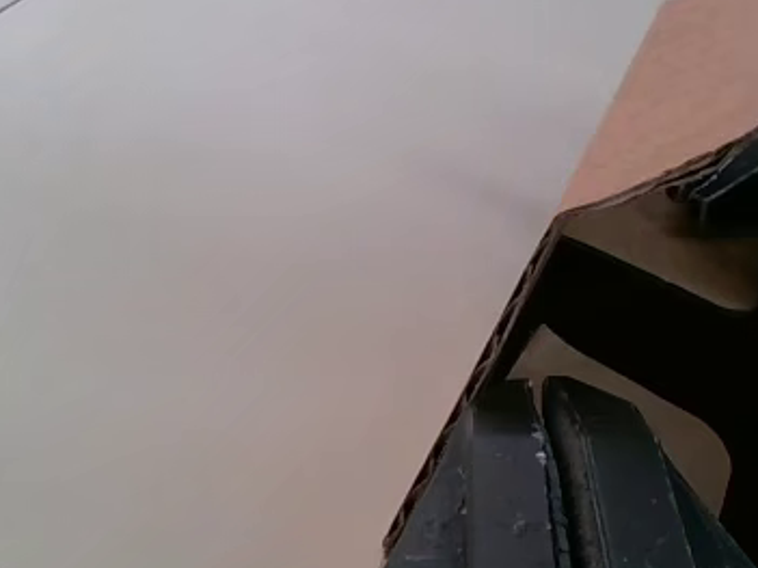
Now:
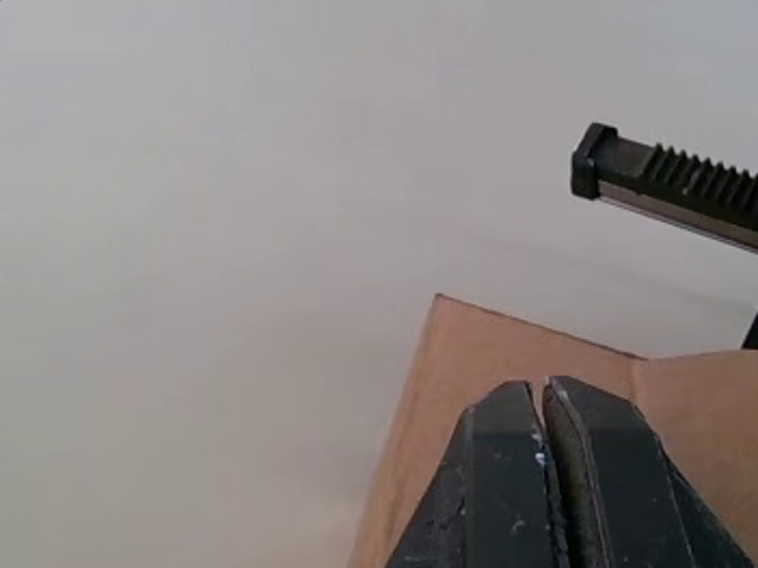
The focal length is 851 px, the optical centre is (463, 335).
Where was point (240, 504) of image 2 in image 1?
[403, 340]
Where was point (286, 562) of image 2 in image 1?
[438, 395]
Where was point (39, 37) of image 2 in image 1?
out of view
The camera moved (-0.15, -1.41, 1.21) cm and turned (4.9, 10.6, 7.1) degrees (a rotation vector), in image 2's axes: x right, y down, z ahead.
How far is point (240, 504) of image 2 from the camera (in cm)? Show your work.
Match in image 1: (403, 340)
Lens distortion: small
With the camera's turn undone = (403, 340) rotated by (-4.9, -10.6, -7.1) degrees = (246, 432)
Shift in y = 432 - 504 = -72 px
Pixels from centre = 432 - 335 = 97 px
Depth = (focal length × move down - pixels from centre × move ahead) / shift = (851 × (-1.41) - 97 × 1.21) / (-72) = (-1199.91 - 117.37) / (-72) = -1317.28 / (-72) = 18.3 cm
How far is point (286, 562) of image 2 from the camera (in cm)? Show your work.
Match in image 1: (438, 395)
Lens distortion: small
With the camera's turn undone = (438, 395) rotated by (-4.9, -10.6, -7.1) degrees = (290, 484)
Shift in y = 484 - 562 = -78 px
Pixels from centre = 484 - 335 = 149 px
Depth = (focal length × move down - pixels from centre × move ahead) / shift = (851 × (-1.41) - 149 × 1.21) / (-78) = (-1199.91 - 180.29) / (-78) = -1380.2 / (-78) = 17.7 cm
